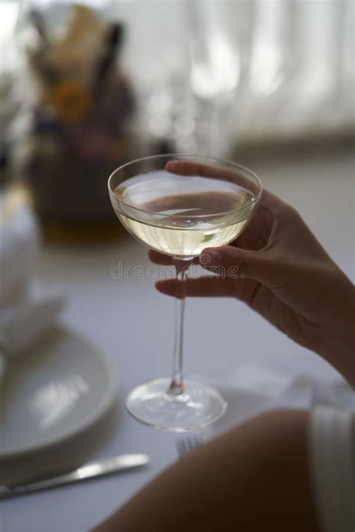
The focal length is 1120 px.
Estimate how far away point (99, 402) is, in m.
0.827
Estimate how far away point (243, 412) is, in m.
0.812
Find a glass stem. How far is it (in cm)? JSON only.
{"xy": [178, 328], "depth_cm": 71.0}
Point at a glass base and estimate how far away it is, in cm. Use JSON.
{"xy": [175, 405], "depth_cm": 72.7}
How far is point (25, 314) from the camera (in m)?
0.891
